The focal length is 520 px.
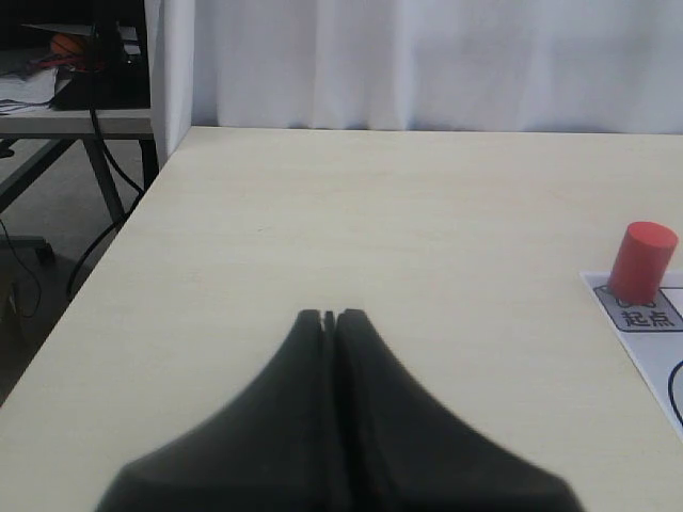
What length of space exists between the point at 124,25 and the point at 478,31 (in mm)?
524

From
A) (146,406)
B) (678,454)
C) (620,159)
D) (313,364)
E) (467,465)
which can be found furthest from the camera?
(620,159)

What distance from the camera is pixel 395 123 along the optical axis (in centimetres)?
67.5

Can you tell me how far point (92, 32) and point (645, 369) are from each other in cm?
82.3

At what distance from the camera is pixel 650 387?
12.93 inches

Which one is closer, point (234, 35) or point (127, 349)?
point (127, 349)

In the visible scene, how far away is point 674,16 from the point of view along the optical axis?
23.24 inches

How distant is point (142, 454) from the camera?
311 mm

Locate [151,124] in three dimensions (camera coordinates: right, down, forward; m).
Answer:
(-0.260, -0.149, 0.728)

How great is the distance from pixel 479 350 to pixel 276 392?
0.305m

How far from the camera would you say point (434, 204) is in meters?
0.529

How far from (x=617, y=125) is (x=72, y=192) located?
5.801ft

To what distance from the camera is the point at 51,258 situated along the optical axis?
4.875ft

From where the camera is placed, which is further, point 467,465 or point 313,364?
point 313,364

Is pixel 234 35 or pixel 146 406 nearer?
pixel 146 406

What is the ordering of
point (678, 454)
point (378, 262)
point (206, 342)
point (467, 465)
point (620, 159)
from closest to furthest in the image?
point (467, 465) < point (678, 454) < point (206, 342) < point (378, 262) < point (620, 159)

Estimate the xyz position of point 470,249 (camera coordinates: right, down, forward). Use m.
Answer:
(0.115, 0.015, 0.463)

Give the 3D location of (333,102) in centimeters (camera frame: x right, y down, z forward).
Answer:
(-0.8, -16.5, 66.9)

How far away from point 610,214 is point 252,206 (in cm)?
35.0

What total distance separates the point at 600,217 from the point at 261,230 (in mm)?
322

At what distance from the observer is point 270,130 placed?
68.6 cm

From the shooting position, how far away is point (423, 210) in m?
0.518

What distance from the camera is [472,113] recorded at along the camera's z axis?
0.668 meters
